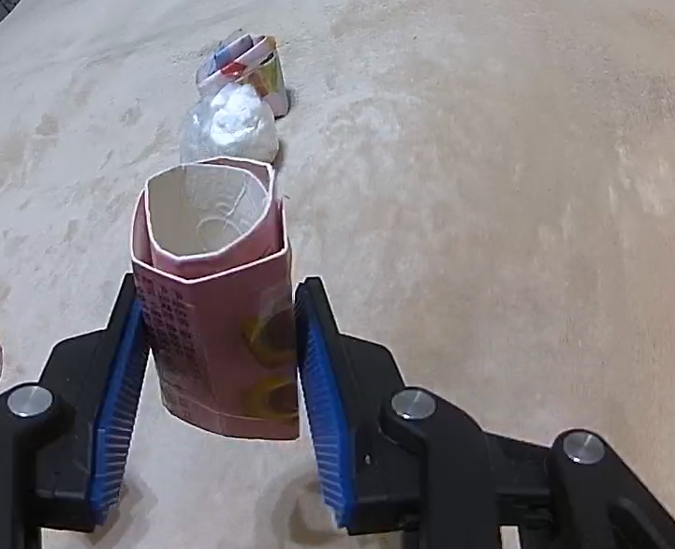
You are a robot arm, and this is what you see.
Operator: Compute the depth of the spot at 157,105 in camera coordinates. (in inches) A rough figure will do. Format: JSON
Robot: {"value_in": 15}
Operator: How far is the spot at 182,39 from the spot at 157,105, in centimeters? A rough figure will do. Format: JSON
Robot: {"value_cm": 6}
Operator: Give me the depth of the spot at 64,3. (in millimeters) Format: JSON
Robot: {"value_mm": 577}
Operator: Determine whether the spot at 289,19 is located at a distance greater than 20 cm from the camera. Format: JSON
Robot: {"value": true}
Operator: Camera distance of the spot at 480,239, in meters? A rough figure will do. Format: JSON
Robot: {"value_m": 0.23}
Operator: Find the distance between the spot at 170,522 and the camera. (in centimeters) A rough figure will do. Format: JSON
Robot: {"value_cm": 22}
